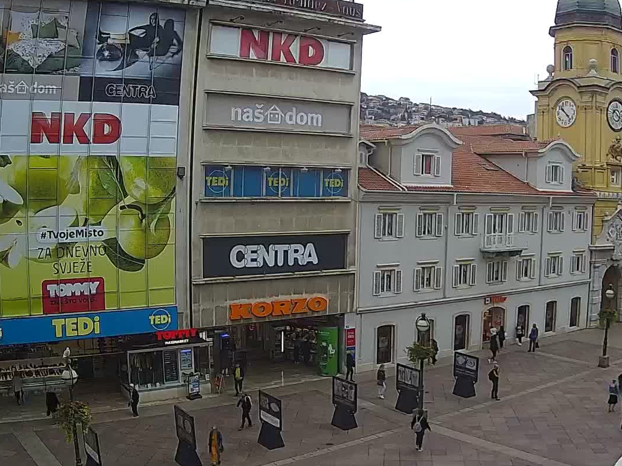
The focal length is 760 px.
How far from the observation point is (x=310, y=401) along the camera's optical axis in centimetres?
3158

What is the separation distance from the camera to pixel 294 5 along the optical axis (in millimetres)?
33376

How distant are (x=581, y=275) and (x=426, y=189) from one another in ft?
52.4

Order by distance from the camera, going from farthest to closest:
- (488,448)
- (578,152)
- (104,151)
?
(578,152) > (104,151) > (488,448)

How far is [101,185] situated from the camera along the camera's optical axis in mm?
30781

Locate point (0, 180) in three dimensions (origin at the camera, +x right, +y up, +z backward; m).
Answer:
(-11.22, 1.89, -29.42)

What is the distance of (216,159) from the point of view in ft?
107

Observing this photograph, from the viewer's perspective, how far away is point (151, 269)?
104 ft

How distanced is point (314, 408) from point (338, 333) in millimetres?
6025

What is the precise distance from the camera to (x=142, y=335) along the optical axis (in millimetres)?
33986

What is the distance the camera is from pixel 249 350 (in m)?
39.2

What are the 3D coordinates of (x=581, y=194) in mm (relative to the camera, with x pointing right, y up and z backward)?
(17394, 2485, -47072)

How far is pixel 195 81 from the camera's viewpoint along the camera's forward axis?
32057mm

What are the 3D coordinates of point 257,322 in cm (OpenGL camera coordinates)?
(-241, -418, -3571)

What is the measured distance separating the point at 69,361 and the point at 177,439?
7.93 meters

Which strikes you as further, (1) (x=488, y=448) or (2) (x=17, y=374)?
(2) (x=17, y=374)

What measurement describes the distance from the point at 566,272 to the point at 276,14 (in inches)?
1011

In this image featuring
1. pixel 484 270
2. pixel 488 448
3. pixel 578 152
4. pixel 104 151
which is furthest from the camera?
pixel 578 152

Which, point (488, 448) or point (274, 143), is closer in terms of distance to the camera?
point (488, 448)

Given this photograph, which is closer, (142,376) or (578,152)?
(142,376)

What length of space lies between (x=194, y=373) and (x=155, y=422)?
12.2 ft

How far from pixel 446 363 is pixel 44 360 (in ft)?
62.5

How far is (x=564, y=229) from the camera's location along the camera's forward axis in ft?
153
